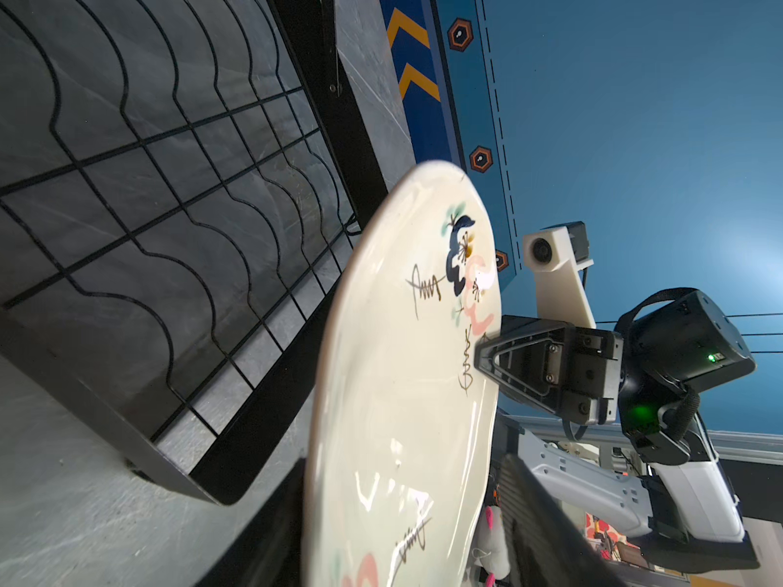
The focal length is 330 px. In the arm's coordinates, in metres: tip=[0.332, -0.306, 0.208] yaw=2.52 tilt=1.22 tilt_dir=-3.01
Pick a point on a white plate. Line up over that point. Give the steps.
White plate: at (404, 400)
Going straight down, the gripper lands at: (351, 470)
Offset right in the picture ≈ 0.041 m
Offset up in the picture ≈ 0.017 m
Picture right, in the arm's axes = (cos(yaw), sin(yaw)) = (cos(2.52), sin(2.52)) = (-0.813, 0.582)
Picture up, in the arm's axes = (-sin(yaw), cos(yaw)) = (-0.582, -0.813)
Move = offset right * picture right + offset up * picture up = 0.041 * (-0.813, 0.582) + 0.017 * (-0.582, -0.813) = (-0.043, 0.010) m
New position = tip + move = (0.332, -0.306) + (-0.043, 0.010) = (0.289, -0.296) m
Distance to move = sqrt((-0.043)^2 + 0.010^2) = 0.044 m
Lined up before moving (within 0.02 m)? 0.044 >= 0.02, so no
